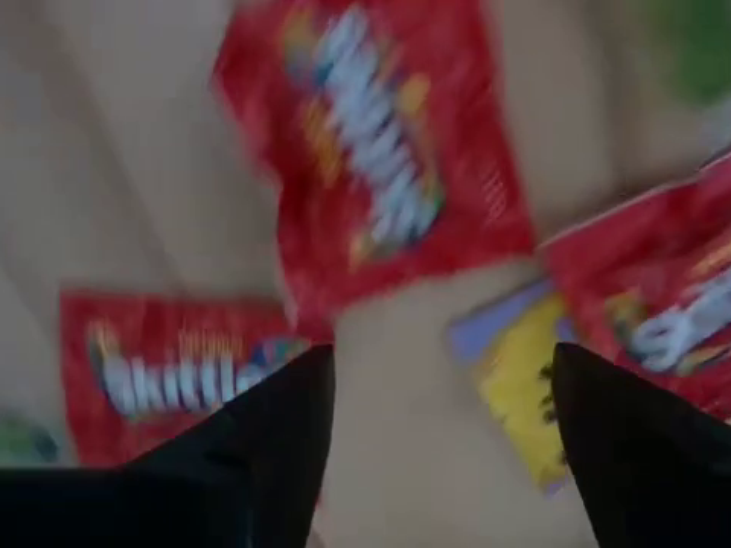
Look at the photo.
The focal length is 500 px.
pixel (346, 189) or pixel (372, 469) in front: pixel (346, 189)
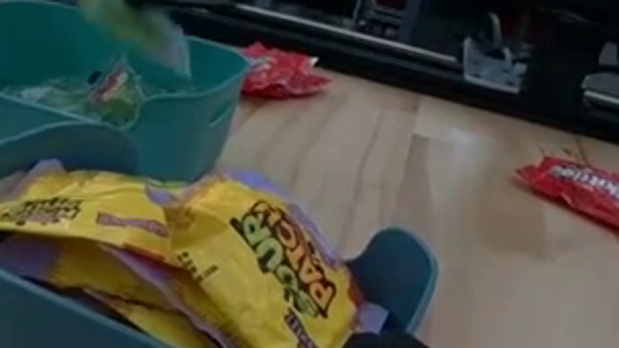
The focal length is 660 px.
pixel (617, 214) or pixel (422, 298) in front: pixel (422, 298)
